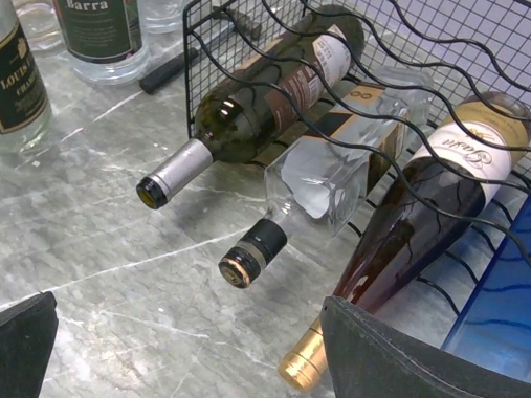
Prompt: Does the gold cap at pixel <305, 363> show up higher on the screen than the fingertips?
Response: No.

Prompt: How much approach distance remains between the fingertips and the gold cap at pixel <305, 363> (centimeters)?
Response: 7 cm along the approach axis.

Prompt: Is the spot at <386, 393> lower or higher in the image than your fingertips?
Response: In the image, the spot at <386, 393> appears lower than the fingertips.

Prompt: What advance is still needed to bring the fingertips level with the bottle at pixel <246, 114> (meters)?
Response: Estimated 0.27 m.

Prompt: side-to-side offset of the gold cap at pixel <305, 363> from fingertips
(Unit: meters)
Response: It comes to 0.08 m to the right.

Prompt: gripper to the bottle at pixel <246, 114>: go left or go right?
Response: Right, judging by the image.

